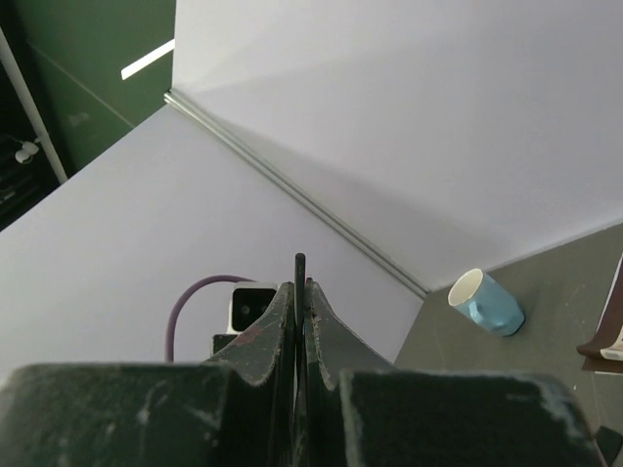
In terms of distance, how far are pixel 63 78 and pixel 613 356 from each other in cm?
300.4

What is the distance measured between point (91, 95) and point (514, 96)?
2.54 metres

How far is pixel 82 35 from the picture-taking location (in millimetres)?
2055

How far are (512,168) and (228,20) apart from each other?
2.189 ft

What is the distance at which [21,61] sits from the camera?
2.58 m

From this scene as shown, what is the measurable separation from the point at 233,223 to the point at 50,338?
48.6 cm

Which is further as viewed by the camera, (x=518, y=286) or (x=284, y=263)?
(x=284, y=263)

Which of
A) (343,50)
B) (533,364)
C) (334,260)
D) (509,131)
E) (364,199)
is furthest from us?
(334,260)

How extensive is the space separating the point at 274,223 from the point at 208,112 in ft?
1.24

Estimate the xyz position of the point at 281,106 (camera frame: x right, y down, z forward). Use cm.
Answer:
(-7.3, -30.6, 92.8)

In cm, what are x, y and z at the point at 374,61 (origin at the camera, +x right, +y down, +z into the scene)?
(11.6, -31.8, 70.6)

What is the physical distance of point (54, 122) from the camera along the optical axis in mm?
2929

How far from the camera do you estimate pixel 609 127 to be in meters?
0.56

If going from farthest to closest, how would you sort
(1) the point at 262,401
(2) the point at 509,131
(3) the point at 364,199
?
1. (3) the point at 364,199
2. (2) the point at 509,131
3. (1) the point at 262,401

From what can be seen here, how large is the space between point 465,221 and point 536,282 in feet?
0.69

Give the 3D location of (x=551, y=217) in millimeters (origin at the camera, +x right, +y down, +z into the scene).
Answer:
(458, -31, 725)

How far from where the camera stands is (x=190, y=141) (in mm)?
1092

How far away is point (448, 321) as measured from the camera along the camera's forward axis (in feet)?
2.91

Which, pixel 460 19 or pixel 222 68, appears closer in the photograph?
pixel 460 19

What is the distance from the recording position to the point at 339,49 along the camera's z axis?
731 mm

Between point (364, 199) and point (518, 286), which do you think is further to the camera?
point (364, 199)

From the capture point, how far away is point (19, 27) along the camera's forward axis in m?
2.33

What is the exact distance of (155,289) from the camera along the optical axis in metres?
0.91
